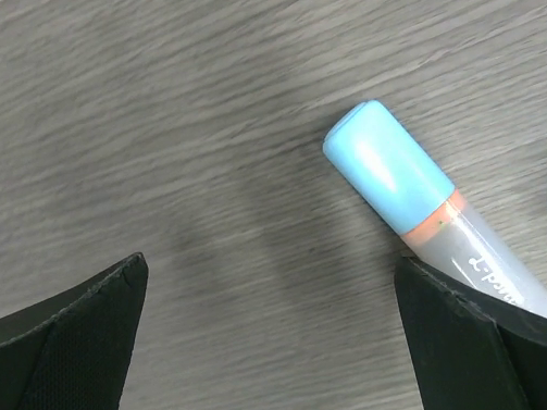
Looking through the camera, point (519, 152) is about 13.9 cm away.
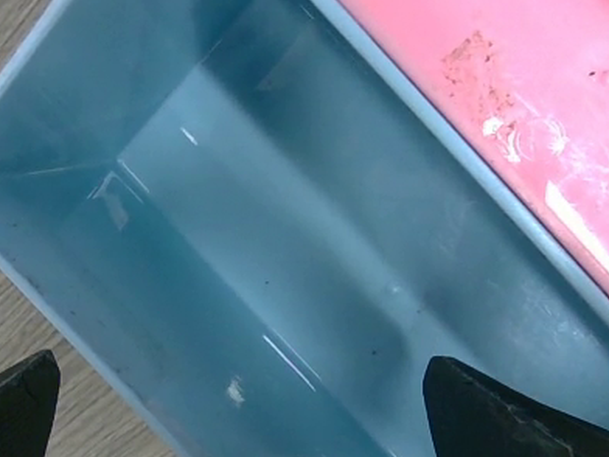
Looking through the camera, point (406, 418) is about 17.4 cm away.
